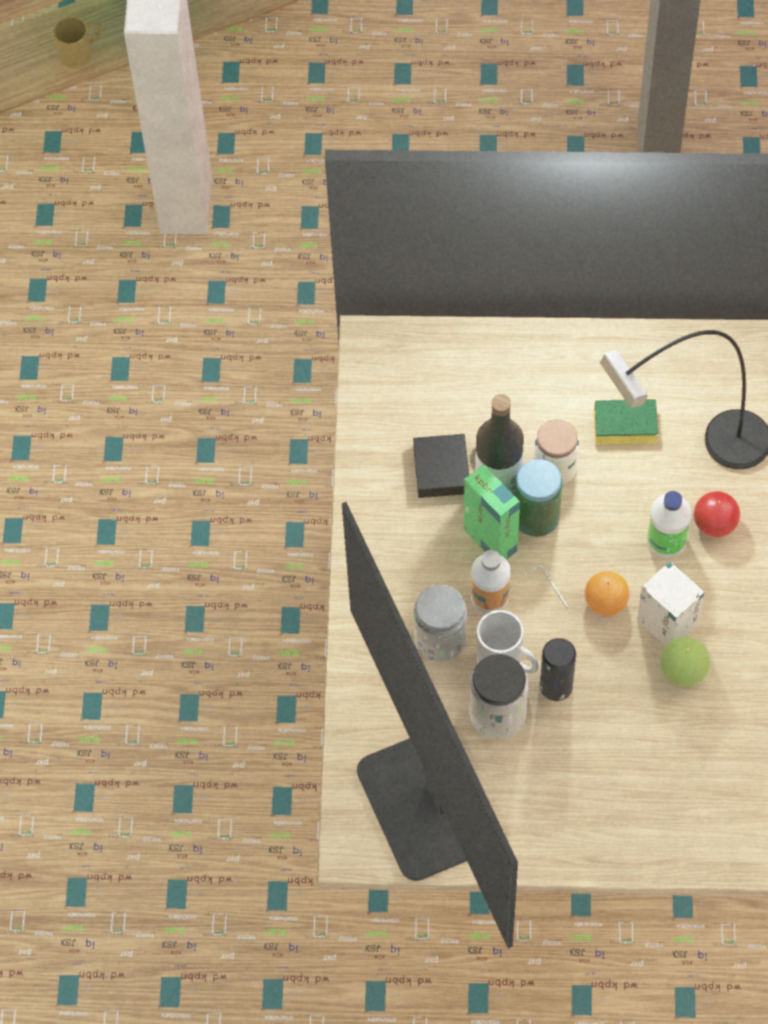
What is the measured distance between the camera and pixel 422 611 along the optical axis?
4.115 m

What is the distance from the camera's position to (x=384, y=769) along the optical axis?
411.8 cm

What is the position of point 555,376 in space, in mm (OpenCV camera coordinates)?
(288, -228, 4443)

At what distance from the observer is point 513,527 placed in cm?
420.1

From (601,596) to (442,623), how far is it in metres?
0.270

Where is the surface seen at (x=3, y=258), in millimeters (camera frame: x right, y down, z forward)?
(-812, -541, 5640)

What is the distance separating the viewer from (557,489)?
4.193m

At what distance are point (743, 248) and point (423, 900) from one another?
55.65 inches

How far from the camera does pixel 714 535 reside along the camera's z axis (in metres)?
4.265

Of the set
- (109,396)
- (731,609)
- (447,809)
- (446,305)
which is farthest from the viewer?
(109,396)

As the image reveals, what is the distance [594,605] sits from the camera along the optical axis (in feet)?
13.776

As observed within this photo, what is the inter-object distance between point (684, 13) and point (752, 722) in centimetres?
164.3

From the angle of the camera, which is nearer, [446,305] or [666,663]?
[666,663]

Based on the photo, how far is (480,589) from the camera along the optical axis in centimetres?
417.6

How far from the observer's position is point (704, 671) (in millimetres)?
4136

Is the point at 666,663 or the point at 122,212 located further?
the point at 122,212

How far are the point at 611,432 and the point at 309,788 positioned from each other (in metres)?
1.108
